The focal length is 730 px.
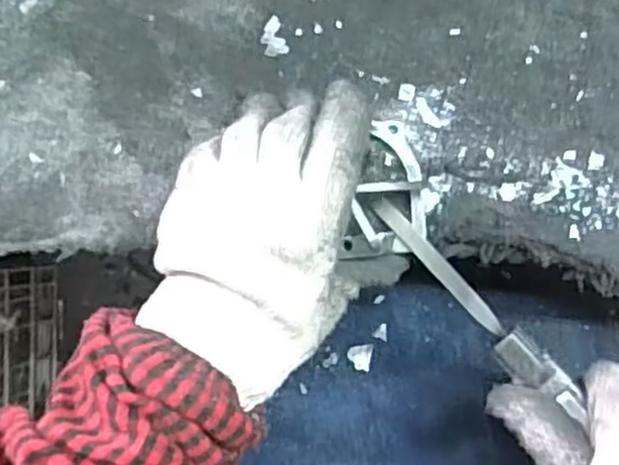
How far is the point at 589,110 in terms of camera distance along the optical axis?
389mm

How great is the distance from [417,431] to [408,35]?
0.238 metres

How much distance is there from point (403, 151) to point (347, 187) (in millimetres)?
62

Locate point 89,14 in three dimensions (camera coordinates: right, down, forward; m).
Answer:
(-0.124, -0.124, 0.427)

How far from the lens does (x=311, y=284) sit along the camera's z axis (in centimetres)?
35.3

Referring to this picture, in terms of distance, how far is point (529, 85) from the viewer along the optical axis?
0.394m

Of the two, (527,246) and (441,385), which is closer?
(527,246)

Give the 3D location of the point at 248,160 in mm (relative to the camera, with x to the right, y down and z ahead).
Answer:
(-29, -35, 363)

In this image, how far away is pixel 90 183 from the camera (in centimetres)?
43.0

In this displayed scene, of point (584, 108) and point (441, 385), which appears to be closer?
point (584, 108)

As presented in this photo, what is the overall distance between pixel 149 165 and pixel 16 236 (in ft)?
0.288

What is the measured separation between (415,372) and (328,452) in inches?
2.88

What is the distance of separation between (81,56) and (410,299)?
0.244 meters

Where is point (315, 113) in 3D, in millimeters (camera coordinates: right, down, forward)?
(4, -60, 372)

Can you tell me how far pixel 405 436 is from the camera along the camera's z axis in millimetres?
454

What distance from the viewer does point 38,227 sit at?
1.426 feet

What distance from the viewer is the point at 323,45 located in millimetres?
411

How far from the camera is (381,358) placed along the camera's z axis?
18.42 inches

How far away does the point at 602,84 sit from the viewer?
387 millimetres

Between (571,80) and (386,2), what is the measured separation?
11.0 centimetres
